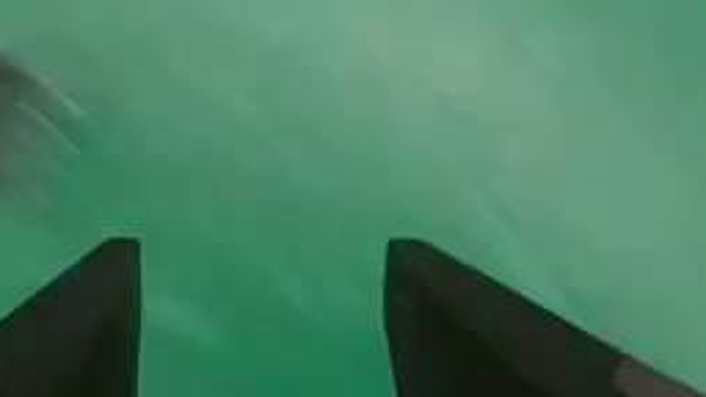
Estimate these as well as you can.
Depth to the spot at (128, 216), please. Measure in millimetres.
170
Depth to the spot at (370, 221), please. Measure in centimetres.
16.8
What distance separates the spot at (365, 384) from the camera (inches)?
6.5
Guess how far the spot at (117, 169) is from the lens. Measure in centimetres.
17.1
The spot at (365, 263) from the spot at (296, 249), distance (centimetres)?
1.3
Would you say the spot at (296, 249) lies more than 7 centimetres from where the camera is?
yes
